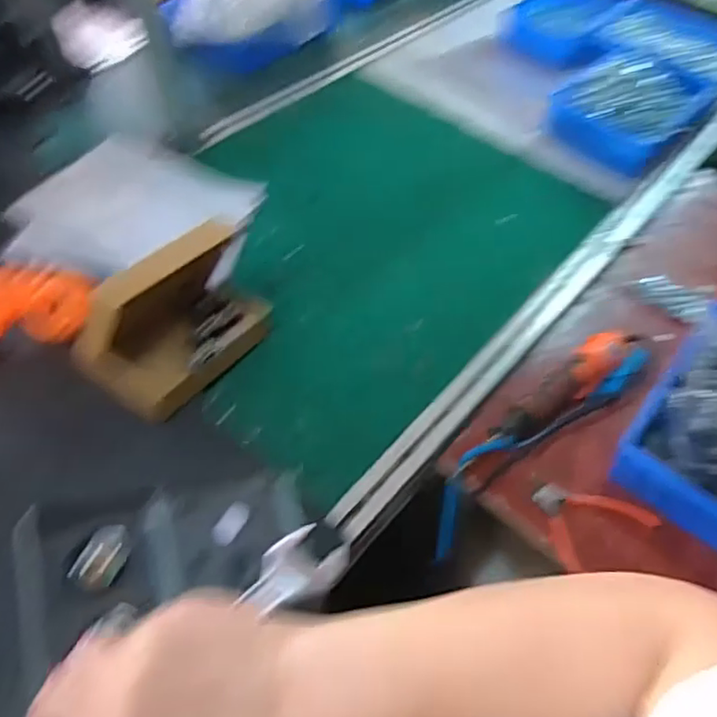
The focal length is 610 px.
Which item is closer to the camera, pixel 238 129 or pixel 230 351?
pixel 230 351

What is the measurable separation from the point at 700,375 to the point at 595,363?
15.3cm

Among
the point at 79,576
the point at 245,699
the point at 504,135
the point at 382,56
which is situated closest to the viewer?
the point at 245,699

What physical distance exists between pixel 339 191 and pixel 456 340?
0.349 meters

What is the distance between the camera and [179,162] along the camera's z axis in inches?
38.54

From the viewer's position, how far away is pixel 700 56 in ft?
3.814

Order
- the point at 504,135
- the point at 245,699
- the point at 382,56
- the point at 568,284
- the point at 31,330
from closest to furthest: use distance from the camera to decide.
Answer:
the point at 245,699, the point at 31,330, the point at 568,284, the point at 504,135, the point at 382,56

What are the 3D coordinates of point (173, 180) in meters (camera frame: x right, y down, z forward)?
(-0.292, -0.285, 0.979)

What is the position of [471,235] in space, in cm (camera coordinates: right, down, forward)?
(21.6, -23.4, 112.8)

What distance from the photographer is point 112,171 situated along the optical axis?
0.935 meters

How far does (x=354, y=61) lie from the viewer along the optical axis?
4.118 feet

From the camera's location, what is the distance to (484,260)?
1.132 meters

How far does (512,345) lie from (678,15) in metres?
0.947

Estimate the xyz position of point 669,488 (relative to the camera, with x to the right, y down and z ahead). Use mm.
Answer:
(331, 137, 638)

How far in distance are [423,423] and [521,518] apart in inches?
6.10

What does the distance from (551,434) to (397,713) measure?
480mm

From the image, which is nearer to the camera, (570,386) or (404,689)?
(404,689)

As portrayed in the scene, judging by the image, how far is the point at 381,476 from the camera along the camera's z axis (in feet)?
2.281

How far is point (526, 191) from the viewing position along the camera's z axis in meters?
1.104

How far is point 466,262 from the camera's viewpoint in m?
1.131

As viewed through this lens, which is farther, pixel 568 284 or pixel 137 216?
pixel 137 216

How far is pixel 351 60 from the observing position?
1.255m

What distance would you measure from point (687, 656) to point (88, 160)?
94.7 centimetres
